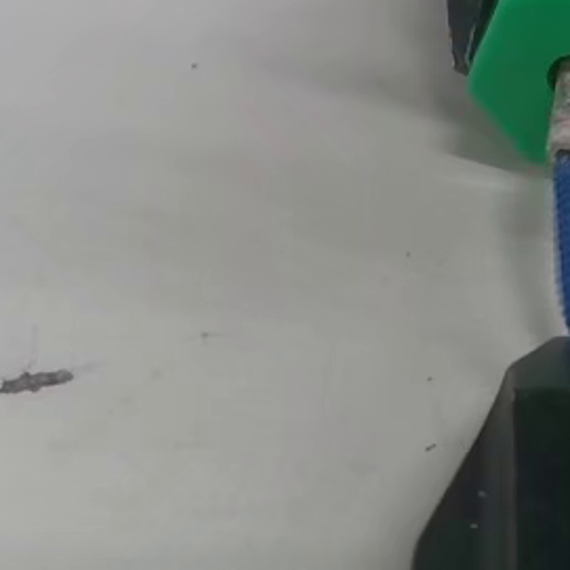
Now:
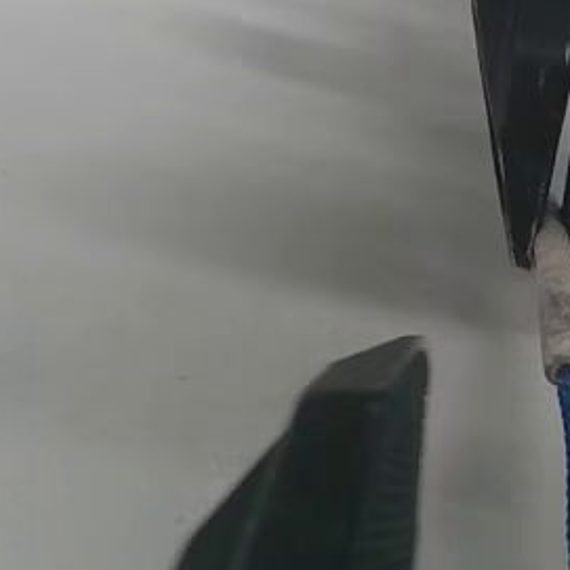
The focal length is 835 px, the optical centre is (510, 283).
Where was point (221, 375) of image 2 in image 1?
[440, 250]
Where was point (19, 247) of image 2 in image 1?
[239, 134]
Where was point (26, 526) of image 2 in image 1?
[298, 384]
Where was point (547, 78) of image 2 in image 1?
moved
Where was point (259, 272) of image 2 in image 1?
[458, 153]
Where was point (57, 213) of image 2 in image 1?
[266, 101]
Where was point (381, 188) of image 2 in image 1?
hidden
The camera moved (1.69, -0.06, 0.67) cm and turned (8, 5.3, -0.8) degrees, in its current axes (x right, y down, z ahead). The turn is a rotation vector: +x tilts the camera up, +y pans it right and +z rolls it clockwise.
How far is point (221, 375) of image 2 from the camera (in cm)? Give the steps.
Match in image 1: (440, 250)
Lens distortion: small
Without the rotation = (440, 250) rotated by (-8, -5.3, 0.8) degrees = (360, 366)
Parallax in x = 360 - 221 = 139 px
Pixels from centre = 360 - 510 = -150 px
Depth = (focal length · move right - pixels from centre · move ahead) / parallax = (835 · 1.69 - (-150) · 0.67) / 139 = (1411.15 - (-100.5)) / 139 = 1511.65 / 139 = 10.9 cm
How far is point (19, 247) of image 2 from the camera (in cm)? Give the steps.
Match in image 1: (239, 134)
Lens distortion: small
Without the rotation = (239, 134) rotated by (-8, -5.3, 0.8) degrees = (157, 245)
Parallax in x = 157 - 19 = 138 px
Pixels from centre = 157 - 510 = -353 px
Depth = (focal length · move right - pixels from centre · move ahead) / parallax = (835 · 1.69 - (-353) · 0.67) / 138 = (1411.15 - (-236.51)) / 138 = 1647.66 / 138 = 11.9 cm
